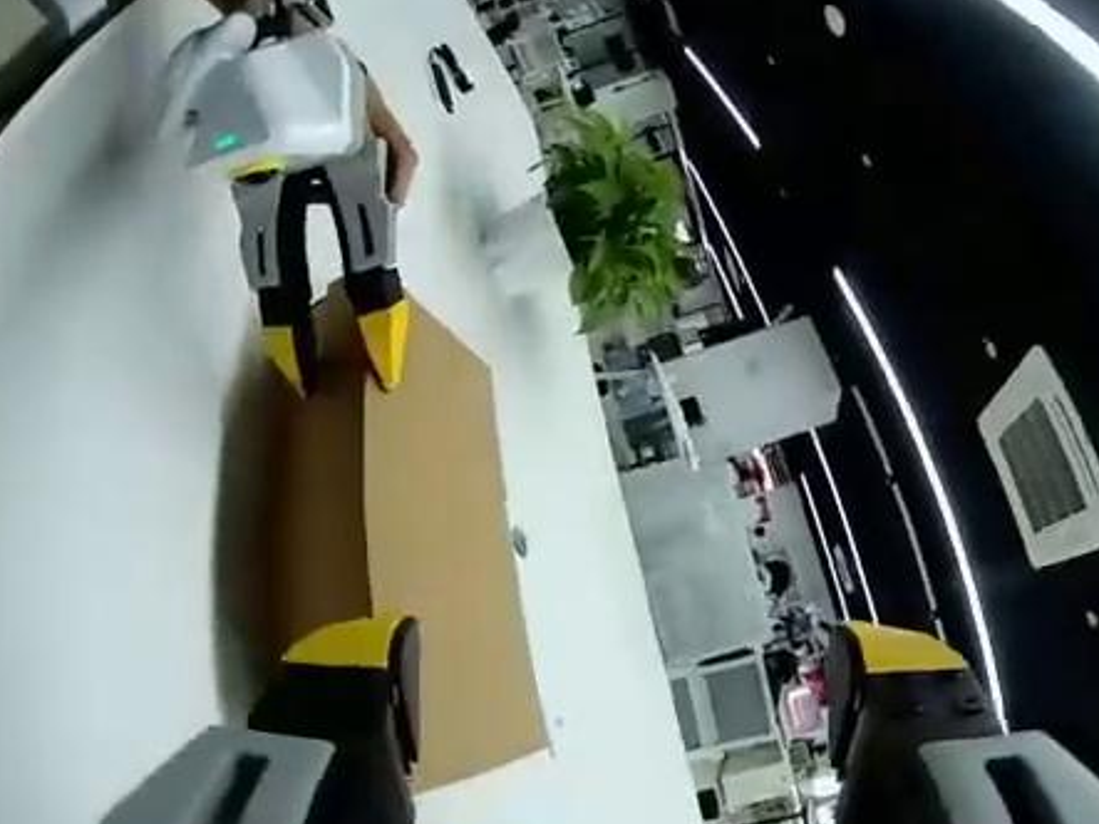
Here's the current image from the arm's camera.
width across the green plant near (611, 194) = 17.9 centimetres.
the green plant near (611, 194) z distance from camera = 69.1 centimetres.
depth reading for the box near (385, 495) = 24.4 centimetres.
